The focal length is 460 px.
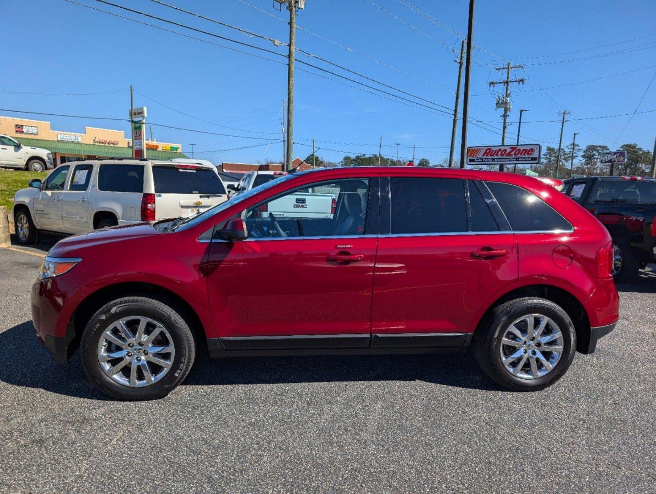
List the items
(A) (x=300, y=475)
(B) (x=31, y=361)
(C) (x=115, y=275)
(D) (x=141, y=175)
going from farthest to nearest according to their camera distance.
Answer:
1. (D) (x=141, y=175)
2. (B) (x=31, y=361)
3. (C) (x=115, y=275)
4. (A) (x=300, y=475)

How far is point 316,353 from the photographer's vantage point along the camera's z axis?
11.7 feet

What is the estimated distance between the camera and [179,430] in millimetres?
2992

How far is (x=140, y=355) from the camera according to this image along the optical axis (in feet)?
11.0

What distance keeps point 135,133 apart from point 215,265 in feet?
79.4

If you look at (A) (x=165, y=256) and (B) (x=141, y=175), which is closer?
(A) (x=165, y=256)

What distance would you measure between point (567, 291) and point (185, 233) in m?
2.98

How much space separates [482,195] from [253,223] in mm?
1843

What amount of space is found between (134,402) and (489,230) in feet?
9.77

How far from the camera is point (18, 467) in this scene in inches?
101

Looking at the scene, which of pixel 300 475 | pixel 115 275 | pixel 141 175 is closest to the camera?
pixel 300 475

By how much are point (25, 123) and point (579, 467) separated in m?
66.4

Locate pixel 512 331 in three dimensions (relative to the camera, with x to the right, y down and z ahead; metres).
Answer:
(1.44, 0.66, 3.59)

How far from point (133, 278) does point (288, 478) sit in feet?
5.71

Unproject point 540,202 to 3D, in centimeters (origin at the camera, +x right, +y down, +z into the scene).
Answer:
(172, -36, 372)

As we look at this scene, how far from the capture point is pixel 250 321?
11.2ft

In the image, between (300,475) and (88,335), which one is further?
(88,335)

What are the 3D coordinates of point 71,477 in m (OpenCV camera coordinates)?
(-1.40, 1.25, 2.50)

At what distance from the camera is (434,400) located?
347 centimetres

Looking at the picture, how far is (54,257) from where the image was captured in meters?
3.43

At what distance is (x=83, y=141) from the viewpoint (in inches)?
2363

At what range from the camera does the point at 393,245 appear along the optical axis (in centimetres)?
345

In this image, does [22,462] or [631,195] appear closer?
[22,462]
